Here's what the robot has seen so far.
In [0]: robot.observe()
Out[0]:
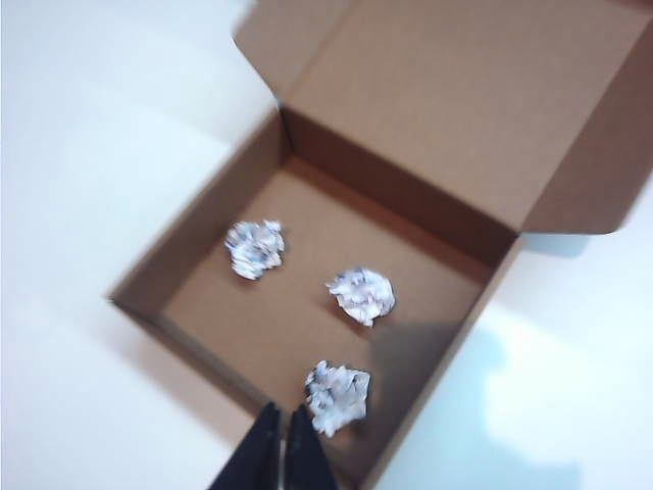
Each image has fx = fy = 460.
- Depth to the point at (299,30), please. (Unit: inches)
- About 13.8 inches
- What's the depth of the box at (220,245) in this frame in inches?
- About 15.0 inches
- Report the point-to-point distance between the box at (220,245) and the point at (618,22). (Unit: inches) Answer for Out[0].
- About 13.0 inches
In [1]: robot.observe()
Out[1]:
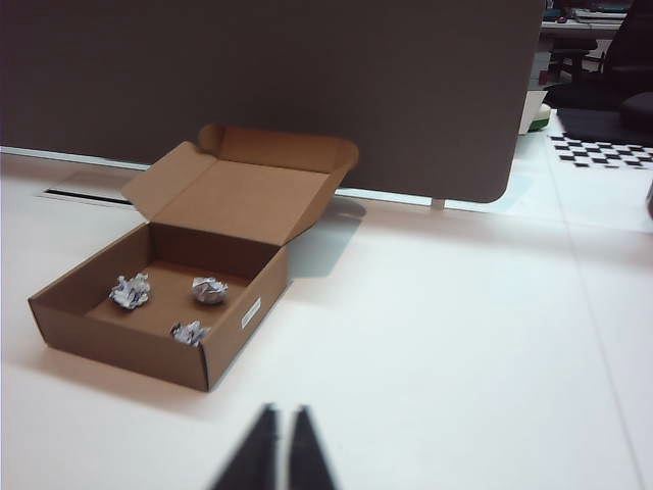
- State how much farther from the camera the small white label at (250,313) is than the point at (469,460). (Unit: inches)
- About 4.4 inches
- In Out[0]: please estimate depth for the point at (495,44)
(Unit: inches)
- About 13.0 inches
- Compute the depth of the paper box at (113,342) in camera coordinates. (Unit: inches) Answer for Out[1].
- About 17.9 inches
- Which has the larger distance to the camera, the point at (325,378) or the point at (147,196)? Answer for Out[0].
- The point at (147,196)
